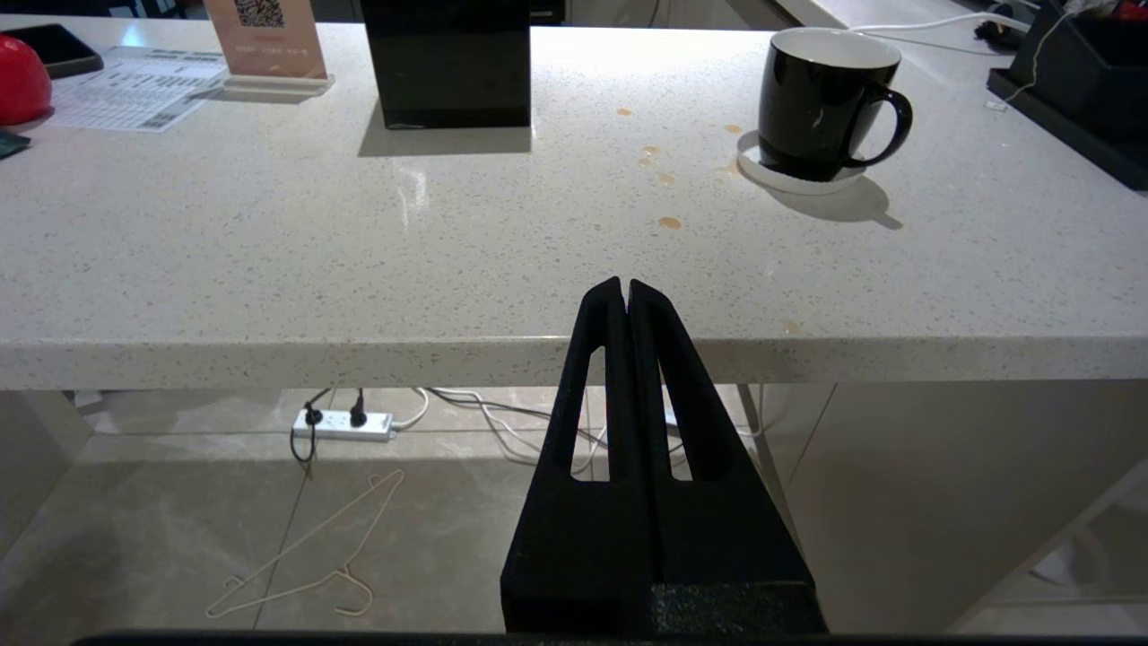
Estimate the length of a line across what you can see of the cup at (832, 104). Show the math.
Real size ≈ 10.5 cm
Edge pixels: (760, 104), (909, 104)
Apparent size = 909 - 760 = 149 px
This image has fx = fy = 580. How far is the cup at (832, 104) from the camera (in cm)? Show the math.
Distance = focal length × real size / apparent size = 580 × 10.5 / 149 = 40.9 cm
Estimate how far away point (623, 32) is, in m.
0.777
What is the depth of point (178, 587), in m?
1.082
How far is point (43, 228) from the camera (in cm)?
40.7
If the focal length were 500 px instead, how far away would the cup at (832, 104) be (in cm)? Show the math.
Distance = focal length × real size / apparent size = 500 × 10.5 / 149 = 35.2 cm
